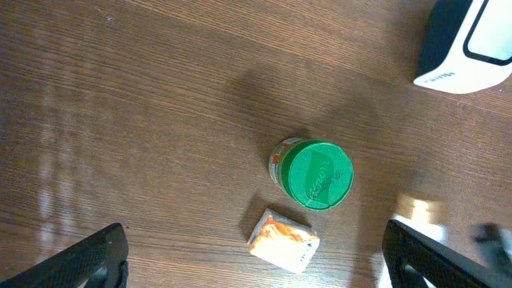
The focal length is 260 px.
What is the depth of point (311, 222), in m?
0.337
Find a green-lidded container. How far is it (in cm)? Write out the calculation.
Location: (310, 164)
Opposite edges: (289, 195), (335, 145)
Apparent size = √((335 − 289)² + (195 − 145)²) = 68 px
Physical size ≈ 6.4 cm
Distance from the camera = focal length × physical size / apparent size = 260 × 6.4 / 68 = 24.5 cm
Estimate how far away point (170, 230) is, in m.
0.306
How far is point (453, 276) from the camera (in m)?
0.063
